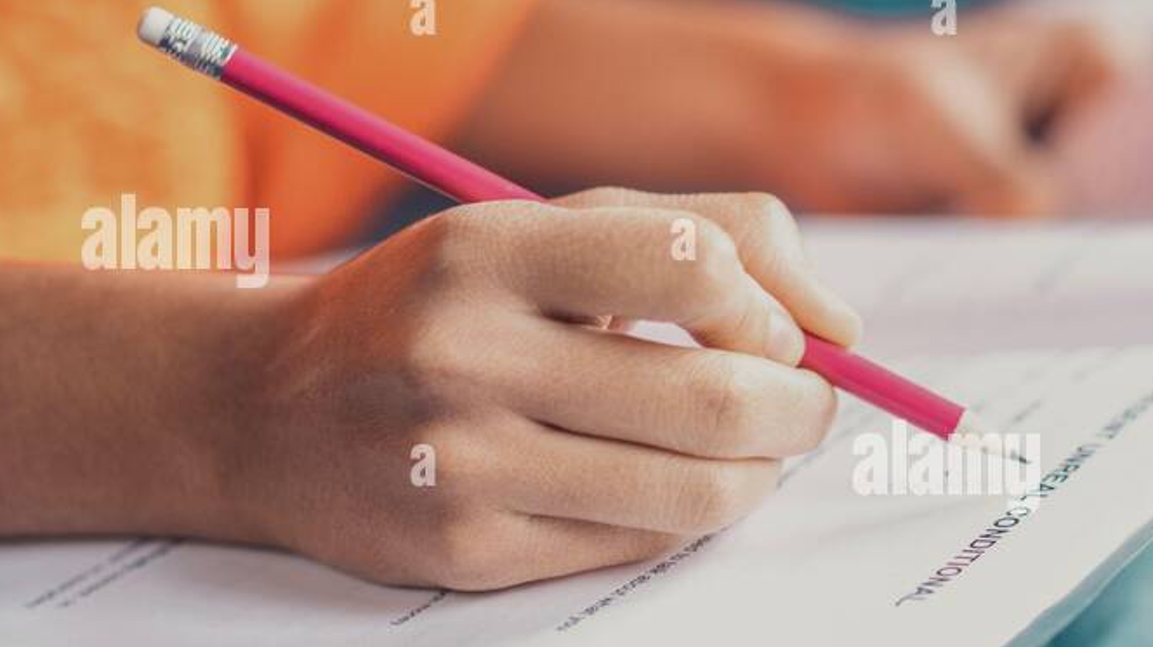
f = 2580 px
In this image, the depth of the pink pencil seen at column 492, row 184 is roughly 47.2cm.
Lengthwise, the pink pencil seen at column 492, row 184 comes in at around 16.8cm.
